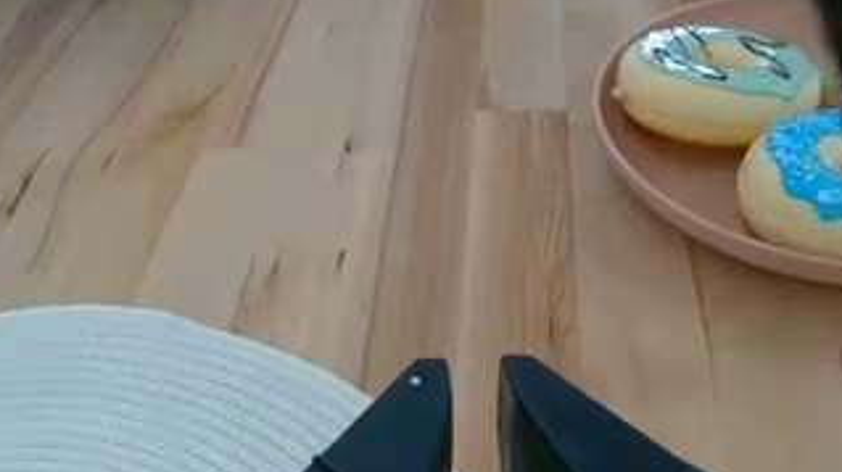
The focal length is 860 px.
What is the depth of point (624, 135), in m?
0.367
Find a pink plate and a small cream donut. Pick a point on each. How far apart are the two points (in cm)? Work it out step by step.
Pink plate: pixel (679, 175), depth ≈ 34.9 cm
Small cream donut: pixel (708, 83), depth ≈ 34.3 cm
Difference across the image ≈ 3.8 cm
Depth difference = 34.9 − 34.3 = 0.6 cm
Total distance = √(difference across the image² + depth difference²) = √(3.8² + 0.6²) = 3.8 cm
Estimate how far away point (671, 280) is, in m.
0.322
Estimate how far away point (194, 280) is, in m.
0.345
